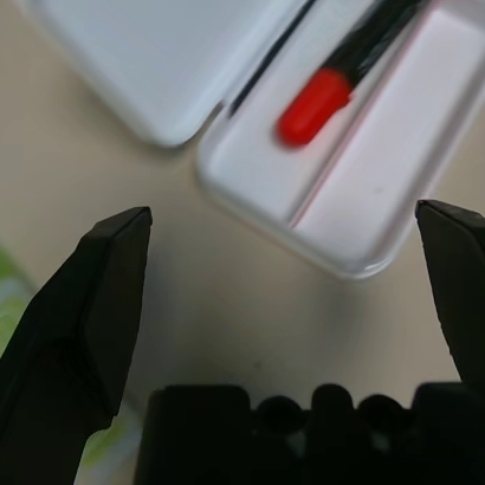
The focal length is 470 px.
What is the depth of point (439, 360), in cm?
16.7
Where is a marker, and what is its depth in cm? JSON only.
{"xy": [328, 91], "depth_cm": 18.5}
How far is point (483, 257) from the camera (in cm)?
8.8
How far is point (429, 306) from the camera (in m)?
0.173
